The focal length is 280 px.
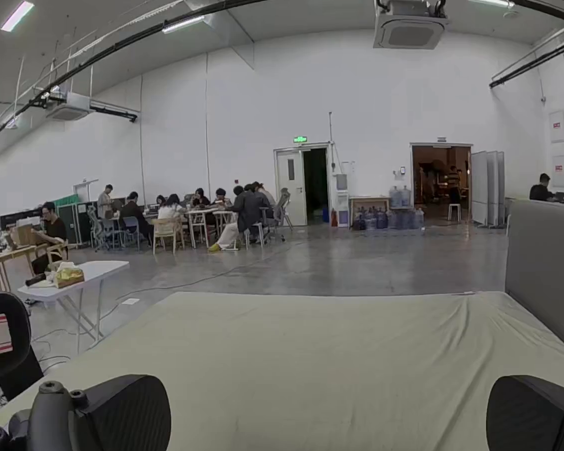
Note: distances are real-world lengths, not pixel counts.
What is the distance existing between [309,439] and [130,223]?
624.8 cm

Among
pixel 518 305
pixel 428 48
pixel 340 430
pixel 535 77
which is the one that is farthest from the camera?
pixel 535 77

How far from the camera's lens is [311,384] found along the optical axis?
2.575 ft

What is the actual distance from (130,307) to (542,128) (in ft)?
31.524

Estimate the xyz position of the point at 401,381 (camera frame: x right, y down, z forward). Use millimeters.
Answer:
(351, 477, 722)

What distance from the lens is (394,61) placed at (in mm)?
6182

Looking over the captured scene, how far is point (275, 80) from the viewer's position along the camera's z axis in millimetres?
7069

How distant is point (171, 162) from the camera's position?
8.195m

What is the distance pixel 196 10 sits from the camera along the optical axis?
3.308 meters

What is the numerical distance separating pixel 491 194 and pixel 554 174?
239.0 cm

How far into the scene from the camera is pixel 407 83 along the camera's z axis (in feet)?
20.308

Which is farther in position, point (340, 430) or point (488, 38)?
point (488, 38)

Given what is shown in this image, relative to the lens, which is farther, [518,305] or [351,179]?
[351,179]

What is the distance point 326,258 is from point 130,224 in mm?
4327

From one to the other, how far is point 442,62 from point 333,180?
4.374 m

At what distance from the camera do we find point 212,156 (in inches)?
307.52

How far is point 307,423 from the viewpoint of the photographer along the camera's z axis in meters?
0.622

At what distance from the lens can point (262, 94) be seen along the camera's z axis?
7.212m

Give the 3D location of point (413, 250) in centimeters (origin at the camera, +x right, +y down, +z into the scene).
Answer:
(215.7, 39.6, 431.8)

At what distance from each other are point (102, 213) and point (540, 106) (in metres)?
12.396

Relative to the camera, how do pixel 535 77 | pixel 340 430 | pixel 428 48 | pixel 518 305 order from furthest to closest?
pixel 535 77
pixel 428 48
pixel 518 305
pixel 340 430

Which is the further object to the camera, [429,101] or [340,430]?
[429,101]

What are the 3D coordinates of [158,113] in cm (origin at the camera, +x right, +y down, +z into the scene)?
(-395.8, -348.8, 812.4)
